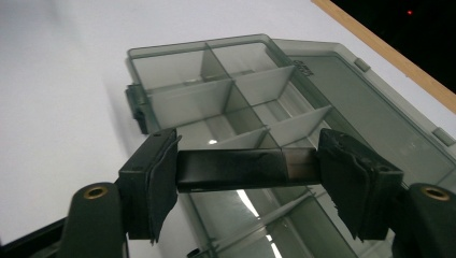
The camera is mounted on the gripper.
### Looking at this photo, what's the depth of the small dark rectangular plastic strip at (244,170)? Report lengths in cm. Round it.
roughly 8 centimeters

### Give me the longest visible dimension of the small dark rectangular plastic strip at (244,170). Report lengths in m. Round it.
roughly 0.05 meters

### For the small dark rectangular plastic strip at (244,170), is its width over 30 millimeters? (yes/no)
no

